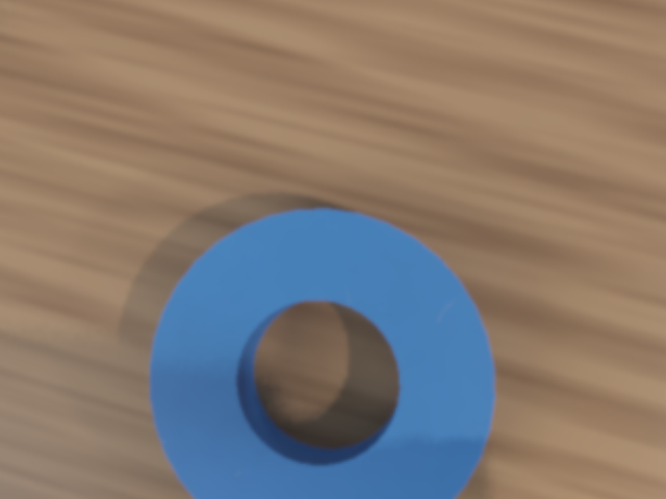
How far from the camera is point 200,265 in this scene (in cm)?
21.3

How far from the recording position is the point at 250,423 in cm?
21.4

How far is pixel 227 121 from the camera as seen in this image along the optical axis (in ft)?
0.763

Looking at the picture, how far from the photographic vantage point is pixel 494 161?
0.743 feet

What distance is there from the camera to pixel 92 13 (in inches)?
9.30

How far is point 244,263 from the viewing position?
213 millimetres

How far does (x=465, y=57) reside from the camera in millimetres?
227

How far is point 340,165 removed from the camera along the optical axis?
230 millimetres
